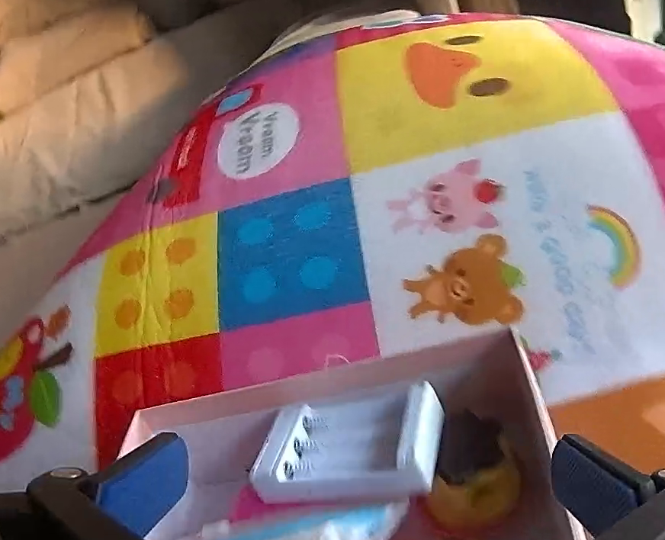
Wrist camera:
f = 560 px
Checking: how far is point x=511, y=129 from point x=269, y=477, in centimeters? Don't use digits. Twenty-eight centimetres.
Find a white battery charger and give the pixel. x=351, y=459
